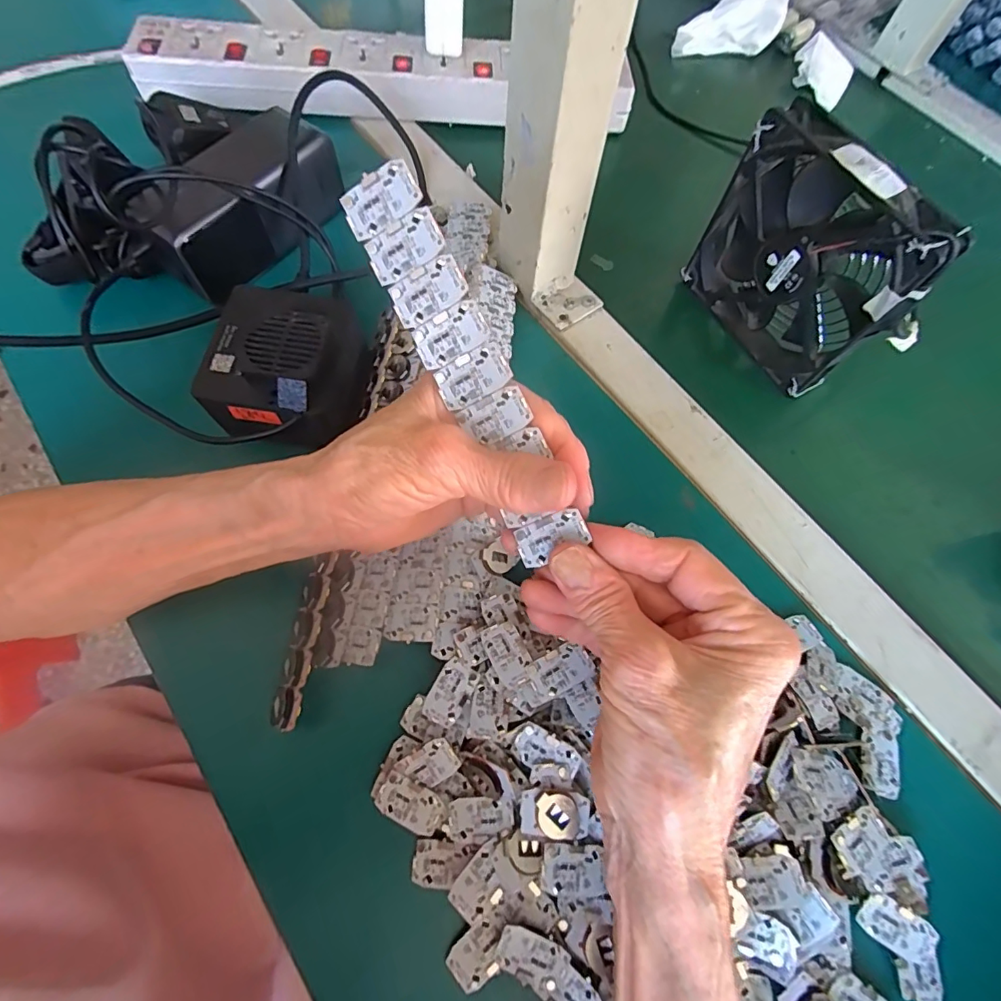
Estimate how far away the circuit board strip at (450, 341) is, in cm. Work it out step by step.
Edges: (387, 160), (586, 545)
Actual span ≈ 16.9 cm
Span in the image = √((586 − 387)² + (545 − 160)²) = 433 px
Focal length ≈ 500 px
Distance = focal length × actual span / span in the image = 500 × 16.9 / 433 = 19.5 cm
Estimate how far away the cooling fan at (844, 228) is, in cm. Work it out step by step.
Edges: (725, 188), (915, 343)
Actual span ≈ 14.5 cm
Span in the image = √((915 − 725)² + (343 − 188)²) = 245 px
Distance = focal length × actual span / span in the image = 500 × 14.5 / 245 = 29.6 cm
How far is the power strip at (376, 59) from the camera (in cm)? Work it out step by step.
Edges: (122, 55), (508, 84)
Actual span ≈ 30.6 cm
Span in the image = √((508 − 122)² + (84 − 55)²) = 387 px
Distance = focal length × actual span / span in the image = 500 × 30.6 / 387 = 39.5 cm
